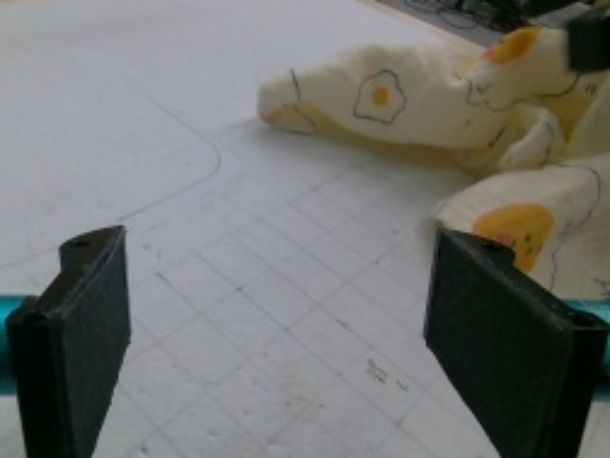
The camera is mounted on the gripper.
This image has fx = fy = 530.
Input: The cloth at [490, 119] is how far from the camera (inches)?
Output: Somewhere near 11.1 inches.
Input: camera to the gridded mat at [15, 105] distance pls
Answer in inches.
Output: Estimated at 9.7 inches.
Input: Does the spot at pixel [156, 76] appear closer to the camera than the spot at pixel [557, 362] in this picture? True or false?
Output: False
Input: How far back from the lens is the spot at pixel [507, 425] (inches)?
Output: Around 3.2 inches.
Input: How far do you reckon the cloth at [490, 119] is from the gridded mat at [15, 105] (inches)?
Output: They're about 9.4 inches apart.
Input: Say the depth of the spot at pixel [8, 141]. Answer in inches.
Output: Close to 8.7 inches.
Input: What's the z-distance of the spot at pixel [13, 199] from the camera (inches)?
Output: 7.7 inches from the camera.
Input: What's the camera's distance to the spot at pixel [570, 207] (inches)?
Output: 9.6 inches or so.
